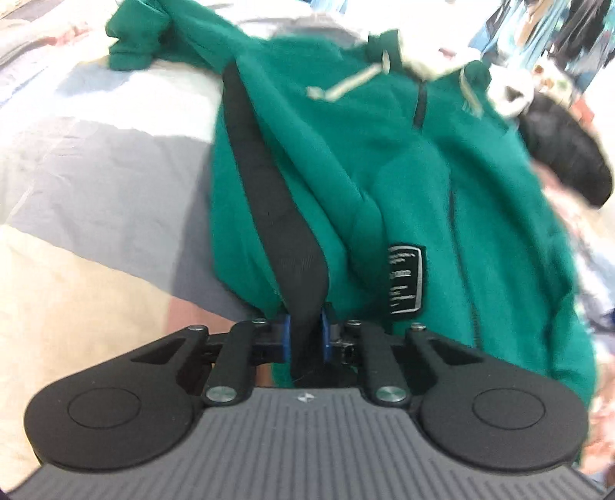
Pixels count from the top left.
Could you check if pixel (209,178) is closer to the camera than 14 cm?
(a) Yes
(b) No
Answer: (b)
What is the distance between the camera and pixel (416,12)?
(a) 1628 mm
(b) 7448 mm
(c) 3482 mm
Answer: (a)
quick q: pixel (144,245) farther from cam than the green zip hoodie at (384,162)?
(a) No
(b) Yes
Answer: (a)
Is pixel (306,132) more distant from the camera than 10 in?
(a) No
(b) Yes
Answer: (a)
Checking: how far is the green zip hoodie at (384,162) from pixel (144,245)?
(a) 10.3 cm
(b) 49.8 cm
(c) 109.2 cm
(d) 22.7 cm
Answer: (d)
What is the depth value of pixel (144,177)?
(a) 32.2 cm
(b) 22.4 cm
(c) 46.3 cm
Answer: (b)
